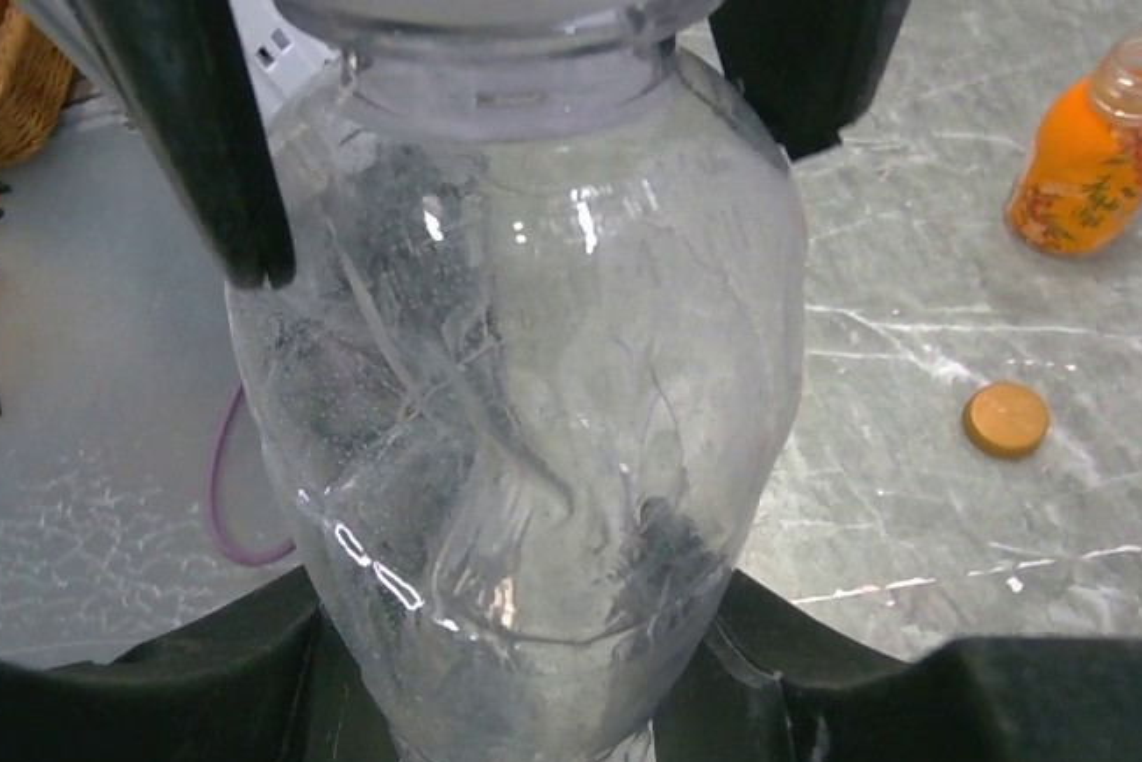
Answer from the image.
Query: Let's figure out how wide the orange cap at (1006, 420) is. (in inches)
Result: About 1.6 inches across.
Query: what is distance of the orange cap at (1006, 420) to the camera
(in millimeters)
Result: About 401 millimeters from the camera.
